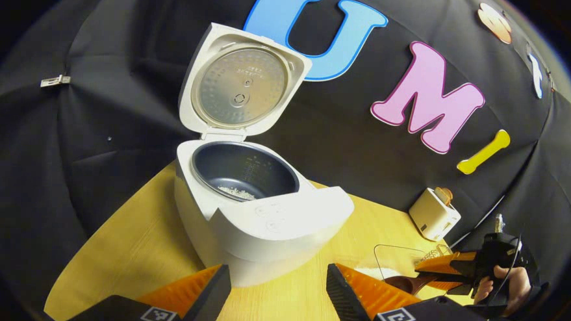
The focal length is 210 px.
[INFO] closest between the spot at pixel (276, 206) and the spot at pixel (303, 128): the spot at pixel (276, 206)
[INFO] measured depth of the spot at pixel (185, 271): 0.258 m
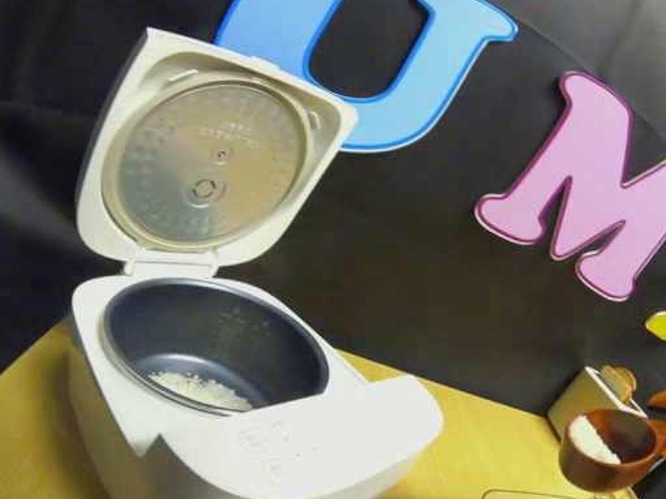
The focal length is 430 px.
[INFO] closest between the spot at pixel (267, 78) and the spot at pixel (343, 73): the spot at pixel (267, 78)
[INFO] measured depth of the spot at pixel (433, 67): 0.448 m
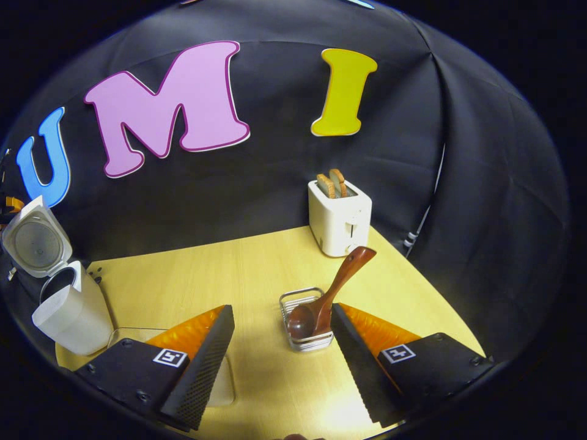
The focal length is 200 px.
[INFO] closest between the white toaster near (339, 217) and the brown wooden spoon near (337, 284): the brown wooden spoon
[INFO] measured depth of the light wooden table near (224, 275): 0.467 m
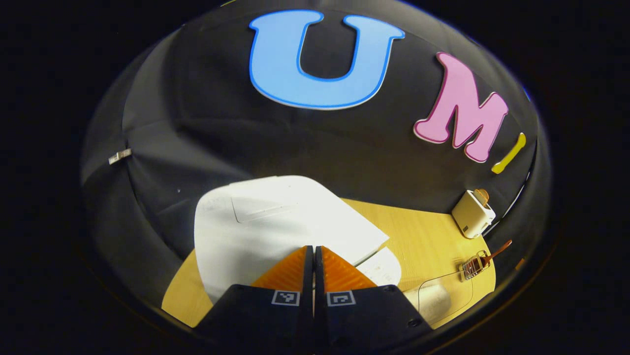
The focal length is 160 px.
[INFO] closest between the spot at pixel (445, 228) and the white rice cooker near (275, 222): the white rice cooker near (275, 222)
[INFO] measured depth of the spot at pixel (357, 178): 0.457 m
